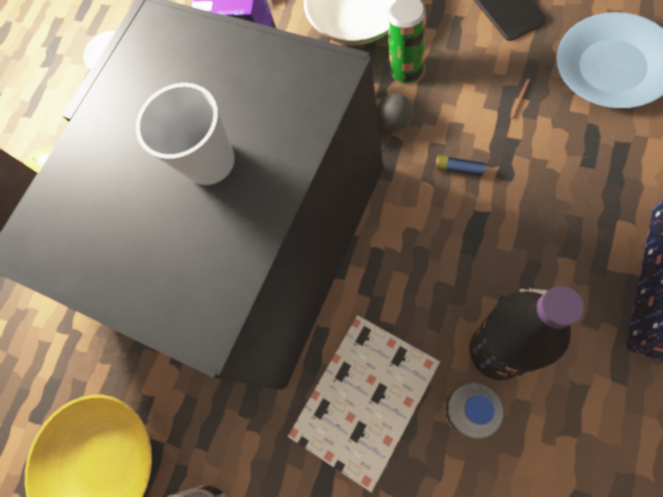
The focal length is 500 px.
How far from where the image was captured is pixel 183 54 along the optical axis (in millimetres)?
572

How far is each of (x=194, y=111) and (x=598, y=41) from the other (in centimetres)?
65.1

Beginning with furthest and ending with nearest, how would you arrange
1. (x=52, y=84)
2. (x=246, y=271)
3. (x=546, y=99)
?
(x=52, y=84) → (x=546, y=99) → (x=246, y=271)

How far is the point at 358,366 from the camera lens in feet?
2.22

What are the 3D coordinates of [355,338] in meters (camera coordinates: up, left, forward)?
(-0.123, -0.033, 0.690)

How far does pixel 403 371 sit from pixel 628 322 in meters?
0.30

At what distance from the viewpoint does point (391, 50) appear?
760 mm

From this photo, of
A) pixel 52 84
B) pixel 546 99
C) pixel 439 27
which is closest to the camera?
pixel 546 99

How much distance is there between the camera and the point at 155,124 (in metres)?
0.47

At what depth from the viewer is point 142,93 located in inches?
22.20

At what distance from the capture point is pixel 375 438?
0.65 metres

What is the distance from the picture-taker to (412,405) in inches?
25.66

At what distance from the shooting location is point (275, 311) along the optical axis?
53.4cm

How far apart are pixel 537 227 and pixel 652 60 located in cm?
32.0

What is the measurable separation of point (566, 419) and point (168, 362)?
0.54 metres

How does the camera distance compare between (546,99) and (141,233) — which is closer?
(141,233)

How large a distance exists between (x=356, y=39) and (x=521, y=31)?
265 millimetres

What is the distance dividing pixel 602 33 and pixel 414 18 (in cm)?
32.0

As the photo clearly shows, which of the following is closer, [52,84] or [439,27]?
[439,27]

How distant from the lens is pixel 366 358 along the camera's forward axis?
67.9cm

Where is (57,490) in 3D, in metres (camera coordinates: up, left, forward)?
(-0.328, 0.371, 0.681)

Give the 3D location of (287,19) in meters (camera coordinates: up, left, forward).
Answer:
(0.408, 0.078, 0.894)

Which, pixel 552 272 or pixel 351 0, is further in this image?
pixel 351 0
